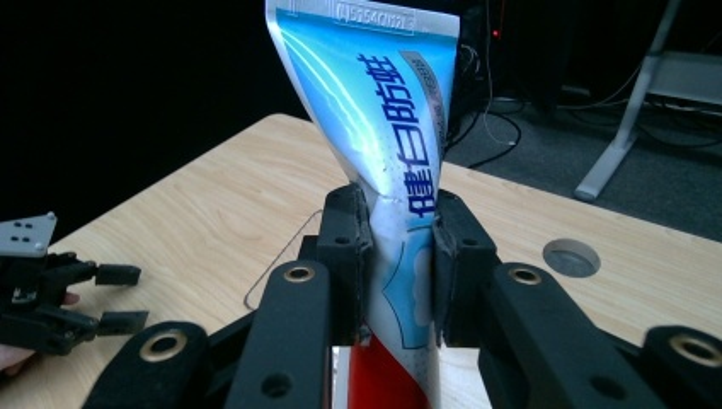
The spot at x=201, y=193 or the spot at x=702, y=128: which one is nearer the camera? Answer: The spot at x=201, y=193
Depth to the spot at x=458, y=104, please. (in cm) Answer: 173.3 cm
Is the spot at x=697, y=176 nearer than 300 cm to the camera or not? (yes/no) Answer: Yes
